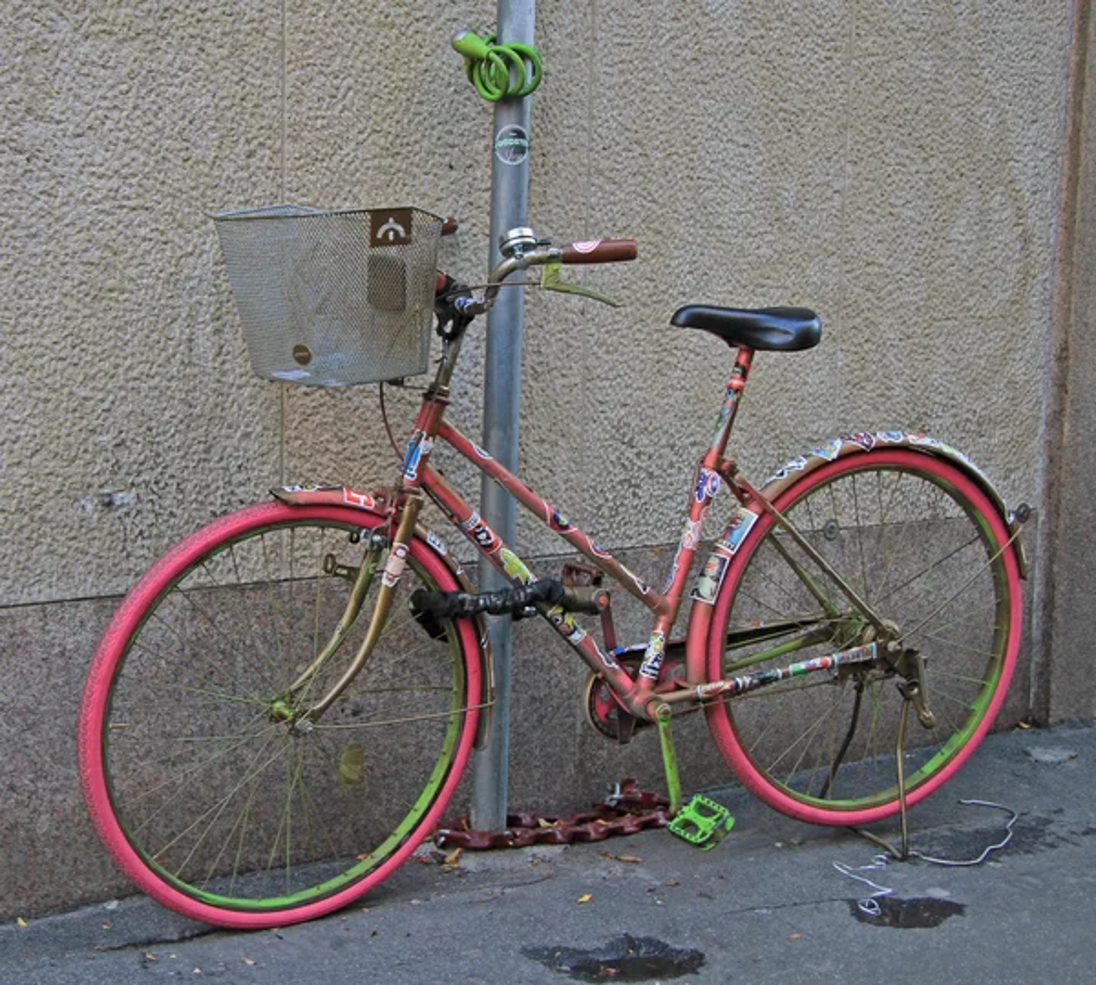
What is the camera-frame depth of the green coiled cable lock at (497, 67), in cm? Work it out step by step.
Edges: (454, 50), (537, 50)
Actual size parallel to the image plane ≈ 19.0 cm
Size in the image = 537 - 454 = 83 px
Focal length ≈ 1400 px
Depth = focal length × actual size / size in the image = 1400 × 19.0 / 83 = 320.5 cm
